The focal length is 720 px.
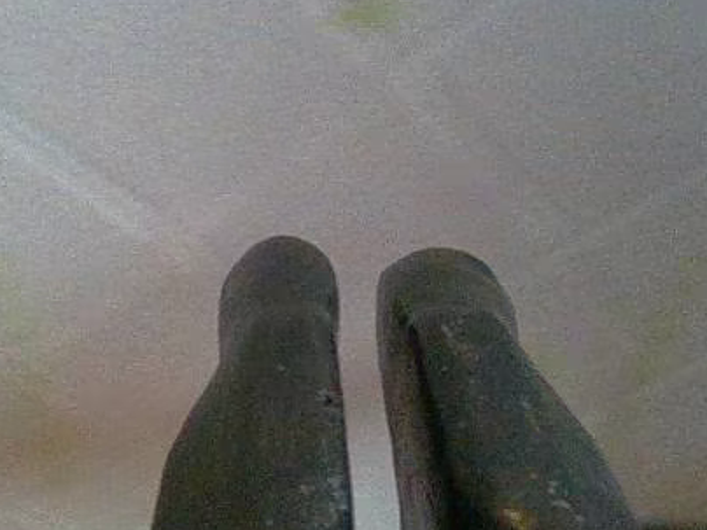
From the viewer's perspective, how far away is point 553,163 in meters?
0.266

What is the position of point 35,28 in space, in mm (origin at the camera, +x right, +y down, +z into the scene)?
(-102, -75, 216)

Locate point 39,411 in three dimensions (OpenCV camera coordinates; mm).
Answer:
(-156, 73, 342)

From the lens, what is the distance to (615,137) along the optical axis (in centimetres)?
26.1

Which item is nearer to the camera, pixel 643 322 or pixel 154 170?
pixel 154 170

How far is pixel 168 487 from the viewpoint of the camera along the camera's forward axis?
0.203 feet

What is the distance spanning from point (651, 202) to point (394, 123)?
110mm

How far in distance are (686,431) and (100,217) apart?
0.318m

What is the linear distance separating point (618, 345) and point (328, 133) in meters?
0.179

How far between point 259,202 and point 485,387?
210 millimetres

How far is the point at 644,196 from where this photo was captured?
0.917 ft

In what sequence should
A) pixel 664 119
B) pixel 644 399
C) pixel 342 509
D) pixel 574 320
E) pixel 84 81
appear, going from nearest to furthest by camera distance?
pixel 342 509, pixel 84 81, pixel 664 119, pixel 574 320, pixel 644 399

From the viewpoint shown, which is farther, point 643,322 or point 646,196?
point 643,322

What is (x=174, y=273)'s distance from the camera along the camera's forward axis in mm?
288

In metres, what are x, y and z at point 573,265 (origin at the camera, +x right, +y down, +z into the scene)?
(0.090, 0.000, 0.300)

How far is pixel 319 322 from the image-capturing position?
7.9cm

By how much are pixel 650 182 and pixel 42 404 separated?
0.290 metres

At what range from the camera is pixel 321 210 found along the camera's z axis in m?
0.272

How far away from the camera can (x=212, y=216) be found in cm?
27.0

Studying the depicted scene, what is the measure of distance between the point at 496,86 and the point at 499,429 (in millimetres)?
199

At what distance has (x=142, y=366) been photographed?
0.324 metres

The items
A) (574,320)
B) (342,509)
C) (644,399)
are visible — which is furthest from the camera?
(644,399)

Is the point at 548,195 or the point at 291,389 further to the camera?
the point at 548,195
